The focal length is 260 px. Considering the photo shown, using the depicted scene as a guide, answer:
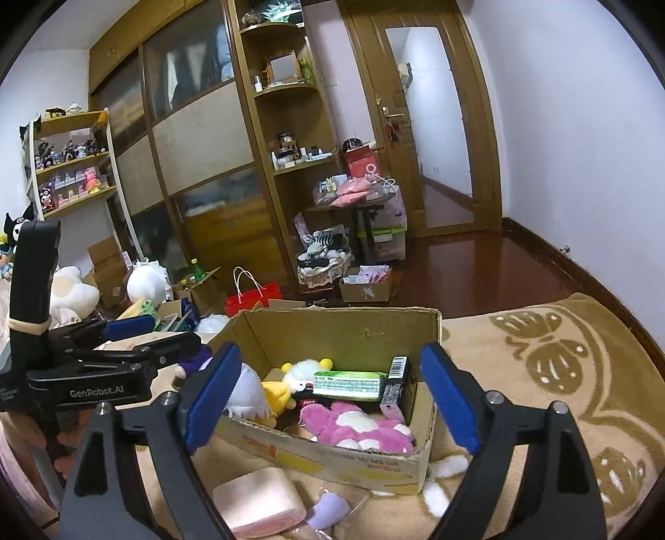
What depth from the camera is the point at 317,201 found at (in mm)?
1269

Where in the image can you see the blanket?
(562, 373)

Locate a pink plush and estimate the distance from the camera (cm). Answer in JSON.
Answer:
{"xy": [358, 424], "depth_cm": 20.3}

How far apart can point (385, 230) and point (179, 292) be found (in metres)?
1.15

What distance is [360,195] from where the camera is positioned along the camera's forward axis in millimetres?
1024

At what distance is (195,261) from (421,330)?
1226mm

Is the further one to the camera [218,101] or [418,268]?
[418,268]

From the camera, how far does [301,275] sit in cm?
127.9

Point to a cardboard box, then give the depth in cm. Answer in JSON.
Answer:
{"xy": [332, 458], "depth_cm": 14.1}

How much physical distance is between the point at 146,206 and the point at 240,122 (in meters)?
0.89

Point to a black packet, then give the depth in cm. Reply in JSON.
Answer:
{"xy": [398, 381], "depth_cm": 22.7}

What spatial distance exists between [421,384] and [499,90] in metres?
1.98

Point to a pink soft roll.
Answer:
(258,502)

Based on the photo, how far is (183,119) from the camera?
1060mm

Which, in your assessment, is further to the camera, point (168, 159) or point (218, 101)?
point (168, 159)

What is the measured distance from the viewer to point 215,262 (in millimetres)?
1533

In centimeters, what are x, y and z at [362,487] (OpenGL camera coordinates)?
(2.8, -19.0, -17.1)

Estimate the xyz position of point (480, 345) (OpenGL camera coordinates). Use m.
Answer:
(0.195, -0.092, -0.289)

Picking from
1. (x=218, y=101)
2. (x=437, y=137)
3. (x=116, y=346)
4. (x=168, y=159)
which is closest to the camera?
(x=116, y=346)

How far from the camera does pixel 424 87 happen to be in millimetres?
1361

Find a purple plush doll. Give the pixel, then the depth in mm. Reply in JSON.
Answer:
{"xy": [249, 396], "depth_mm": 188}

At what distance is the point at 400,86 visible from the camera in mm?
1355

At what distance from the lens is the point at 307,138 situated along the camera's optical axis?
4.247ft
